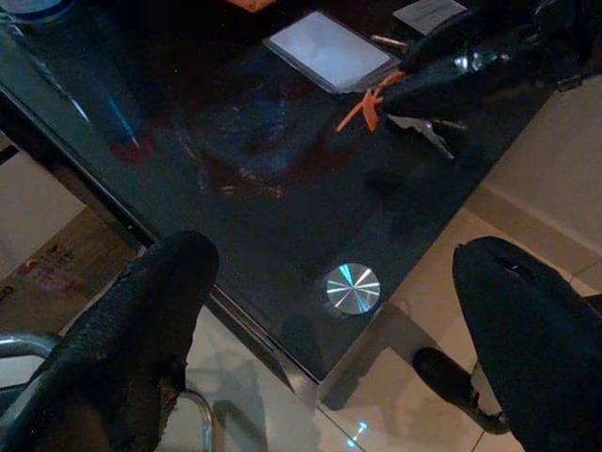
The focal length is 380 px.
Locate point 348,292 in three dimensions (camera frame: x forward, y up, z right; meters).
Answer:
(0.204, -0.033, 0.024)

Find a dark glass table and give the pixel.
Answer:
[245, 188]

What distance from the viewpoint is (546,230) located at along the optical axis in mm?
773

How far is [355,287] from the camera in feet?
0.670

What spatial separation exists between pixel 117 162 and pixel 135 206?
3.9cm

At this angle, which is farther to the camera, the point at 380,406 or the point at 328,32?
the point at 380,406

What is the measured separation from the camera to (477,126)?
248 mm

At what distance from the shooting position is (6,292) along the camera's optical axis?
0.581m

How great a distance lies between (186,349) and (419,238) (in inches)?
6.50

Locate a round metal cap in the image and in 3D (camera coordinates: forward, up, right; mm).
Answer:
[352, 288], at (204, -31, 26)

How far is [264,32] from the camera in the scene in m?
0.300

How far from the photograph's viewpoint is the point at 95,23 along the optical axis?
31.2cm

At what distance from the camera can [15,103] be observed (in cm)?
27.5

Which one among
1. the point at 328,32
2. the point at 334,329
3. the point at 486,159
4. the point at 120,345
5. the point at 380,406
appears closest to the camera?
the point at 120,345

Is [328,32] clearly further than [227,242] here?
Yes

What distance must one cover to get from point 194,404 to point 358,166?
2.111 ft

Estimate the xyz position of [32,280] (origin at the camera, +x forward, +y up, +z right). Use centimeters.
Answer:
(61.1, -7.8, -43.8)

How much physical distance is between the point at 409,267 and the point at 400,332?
23.09 inches

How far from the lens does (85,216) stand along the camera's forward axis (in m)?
0.653
